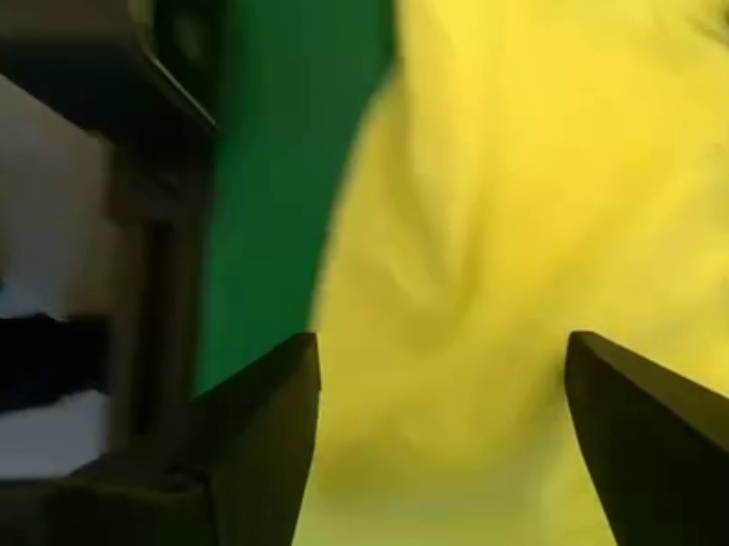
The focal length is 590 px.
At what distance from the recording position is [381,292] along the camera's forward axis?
0.418ft

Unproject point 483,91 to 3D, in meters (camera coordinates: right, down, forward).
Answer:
(0.026, -0.039, 0.127)

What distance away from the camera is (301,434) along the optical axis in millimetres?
88

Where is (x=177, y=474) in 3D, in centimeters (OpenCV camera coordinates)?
(-1.9, 2.0, 6.0)

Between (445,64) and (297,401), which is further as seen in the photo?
(445,64)

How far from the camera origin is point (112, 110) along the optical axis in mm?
109

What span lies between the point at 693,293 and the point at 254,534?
0.336 feet

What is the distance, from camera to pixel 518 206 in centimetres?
12.6

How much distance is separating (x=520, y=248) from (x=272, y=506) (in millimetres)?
75

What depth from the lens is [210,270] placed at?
0.453 ft

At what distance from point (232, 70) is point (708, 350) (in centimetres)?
12.6

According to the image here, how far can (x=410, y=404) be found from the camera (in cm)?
12.3

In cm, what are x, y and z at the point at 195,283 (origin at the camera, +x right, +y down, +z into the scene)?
(-3.8, 0.2, 13.8)

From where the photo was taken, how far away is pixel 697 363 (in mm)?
125

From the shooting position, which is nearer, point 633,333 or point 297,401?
point 297,401

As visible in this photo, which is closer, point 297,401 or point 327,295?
point 297,401

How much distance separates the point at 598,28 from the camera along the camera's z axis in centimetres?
13.3

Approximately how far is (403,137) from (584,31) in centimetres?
4.9

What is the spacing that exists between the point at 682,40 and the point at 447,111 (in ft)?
0.196

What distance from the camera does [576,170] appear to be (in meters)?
0.127

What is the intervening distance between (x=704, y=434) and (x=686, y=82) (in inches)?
3.79
